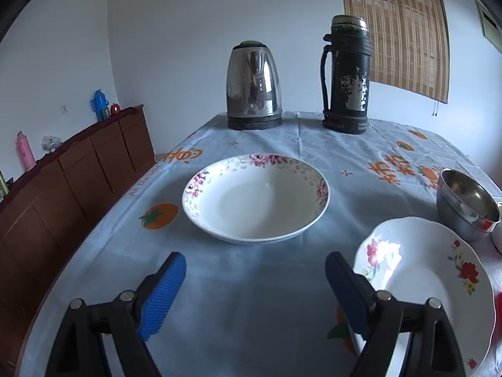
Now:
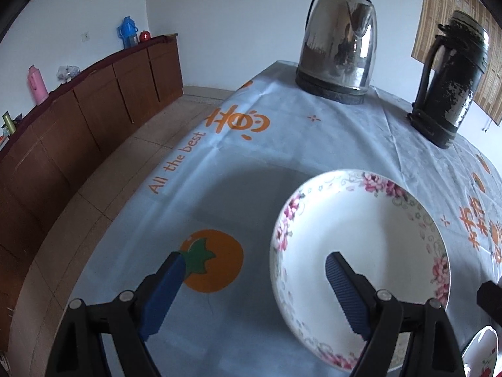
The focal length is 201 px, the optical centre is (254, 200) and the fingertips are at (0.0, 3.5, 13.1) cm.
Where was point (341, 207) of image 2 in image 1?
[237, 178]
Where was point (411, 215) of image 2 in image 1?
[293, 169]
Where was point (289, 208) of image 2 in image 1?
[197, 177]
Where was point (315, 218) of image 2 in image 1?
[218, 186]
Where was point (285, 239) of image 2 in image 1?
[196, 192]
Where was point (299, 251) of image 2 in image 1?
[206, 200]
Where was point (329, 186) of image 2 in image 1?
[227, 168]
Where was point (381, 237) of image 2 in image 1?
[270, 188]
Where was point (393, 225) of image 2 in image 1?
[280, 179]
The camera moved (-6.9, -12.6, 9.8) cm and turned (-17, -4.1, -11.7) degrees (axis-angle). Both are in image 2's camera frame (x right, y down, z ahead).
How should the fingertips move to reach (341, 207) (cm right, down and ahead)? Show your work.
In image 1: (237, 178)
Lens distortion: small
Without the rotation = (237, 178) rotated by (17, 4.1, 11.7) degrees = (262, 112)
Shift in y = 112 - 207 = -95 px
Pixels from centre = 112 - 200 = -88 px
Depth = (focal length * move down - pixels from centre * move ahead) / shift = (201 * (-12.6) - (-88) * 9.8) / (-95) = (-2532.6 - (-862.4)) / (-95) = -1670.2 / (-95) = 17.6 cm
Right of the camera ≈ 8.2 cm
Down from the camera ≈ 0.7 cm
Offset = (right, down, depth) - fingertips = (8.2, 0.7, 17.6) - (0.0, 3.5, 13.1) = (8.2, -2.8, 4.5) cm
Between the fingers? no
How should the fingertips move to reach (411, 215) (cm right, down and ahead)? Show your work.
In image 1: (293, 169)
Lens distortion: noticeable, but triangulation still works here
Without the rotation = (293, 169) rotated by (17, 4.1, 11.7) degrees = (325, 114)
Shift in y = 114 - 215 = -101 px
Pixels from centre = 114 - 200 = -86 px
Depth = (focal length * move down - pixels from centre * move ahead) / shift = (201 * (-12.6) - (-86) * 9.8) / (-101) = (-2532.6 - (-842.8)) / (-101) = -1689.8 / (-101) = 16.7 cm
Right of the camera ≈ 16.9 cm
Down from the camera ≈ 1.6 cm
Offset = (right, down, depth) - fingertips = (16.9, 1.6, 16.7) - (0.0, 3.5, 13.1) = (16.9, -1.9, 3.6) cm
Between the fingers? no
